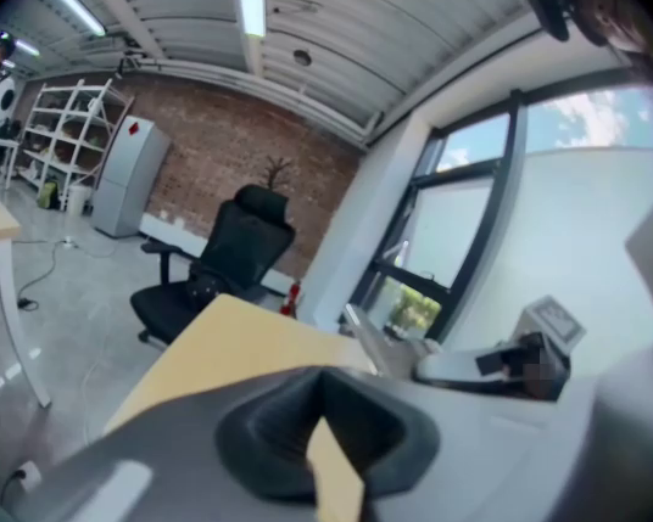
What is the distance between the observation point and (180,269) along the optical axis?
1.951 meters

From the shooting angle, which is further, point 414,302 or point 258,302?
point 414,302

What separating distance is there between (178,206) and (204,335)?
2.814 meters

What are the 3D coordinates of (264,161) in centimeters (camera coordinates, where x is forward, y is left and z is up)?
(239.7, 86.1, 143.8)

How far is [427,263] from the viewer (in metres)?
1.280

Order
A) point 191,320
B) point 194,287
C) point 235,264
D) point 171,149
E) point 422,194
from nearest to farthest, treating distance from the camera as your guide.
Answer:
point 191,320 < point 194,287 < point 235,264 < point 422,194 < point 171,149

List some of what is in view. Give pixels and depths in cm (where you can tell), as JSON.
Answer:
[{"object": "grey cabinet", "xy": [124, 177]}, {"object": "clip", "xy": [363, 331]}, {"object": "brick wall", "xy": [233, 134], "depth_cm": 221.0}, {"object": "black chair", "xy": [228, 254], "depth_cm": 102.5}]

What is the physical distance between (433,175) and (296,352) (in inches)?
64.42

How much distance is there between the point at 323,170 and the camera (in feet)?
8.536

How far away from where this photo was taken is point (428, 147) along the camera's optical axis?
160.2 cm

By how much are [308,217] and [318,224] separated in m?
0.180

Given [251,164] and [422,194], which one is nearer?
[422,194]

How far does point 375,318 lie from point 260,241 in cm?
126.7

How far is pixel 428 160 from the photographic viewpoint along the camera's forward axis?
5.305ft

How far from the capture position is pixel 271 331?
483mm

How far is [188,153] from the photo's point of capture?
2094 mm

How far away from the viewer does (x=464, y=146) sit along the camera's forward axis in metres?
1.309

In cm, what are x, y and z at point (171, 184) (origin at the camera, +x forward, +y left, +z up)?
(210.5, 223.8, 116.8)
